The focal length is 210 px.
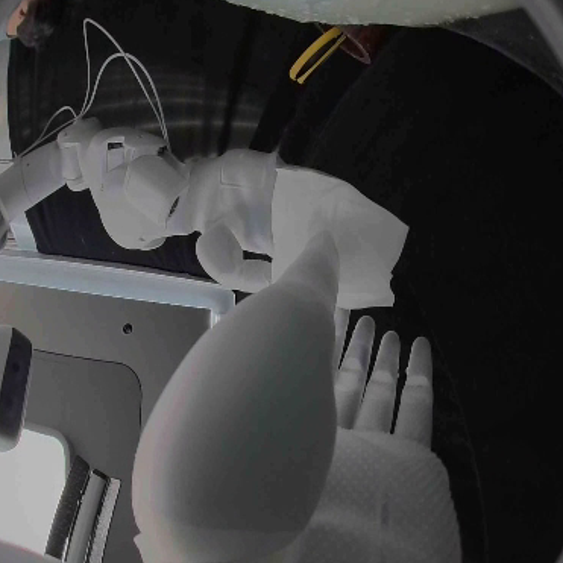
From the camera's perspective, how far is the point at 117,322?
1.216 meters

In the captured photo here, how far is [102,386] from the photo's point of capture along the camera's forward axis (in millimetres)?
961

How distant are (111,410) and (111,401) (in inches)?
1.90

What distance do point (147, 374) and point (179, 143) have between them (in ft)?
3.840

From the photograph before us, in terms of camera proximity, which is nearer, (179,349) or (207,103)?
(207,103)

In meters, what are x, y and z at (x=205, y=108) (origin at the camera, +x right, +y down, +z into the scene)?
(-0.367, -0.706, 0.876)

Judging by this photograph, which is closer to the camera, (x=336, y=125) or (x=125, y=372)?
(x=336, y=125)

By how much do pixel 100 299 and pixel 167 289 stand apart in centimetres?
56.2

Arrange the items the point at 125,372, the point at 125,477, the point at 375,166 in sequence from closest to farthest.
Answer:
the point at 375,166
the point at 125,477
the point at 125,372

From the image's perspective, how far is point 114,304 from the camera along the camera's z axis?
49.76 inches

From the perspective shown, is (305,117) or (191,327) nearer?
(305,117)

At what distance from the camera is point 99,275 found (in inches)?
51.56

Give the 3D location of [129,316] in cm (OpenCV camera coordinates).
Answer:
(-112.7, 18.0, 127.3)

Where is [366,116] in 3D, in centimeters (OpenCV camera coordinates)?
(27.9, -44.1, 58.0)

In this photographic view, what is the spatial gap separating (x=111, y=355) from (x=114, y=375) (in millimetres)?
124

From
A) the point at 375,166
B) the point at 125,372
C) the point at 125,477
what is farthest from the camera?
the point at 125,372

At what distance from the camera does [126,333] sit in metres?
1.210

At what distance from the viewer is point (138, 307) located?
1.334m

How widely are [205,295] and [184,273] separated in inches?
9.47

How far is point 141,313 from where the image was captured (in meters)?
1.324

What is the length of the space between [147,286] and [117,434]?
0.919 meters

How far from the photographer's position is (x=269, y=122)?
3.296 feet

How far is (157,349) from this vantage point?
1.254m
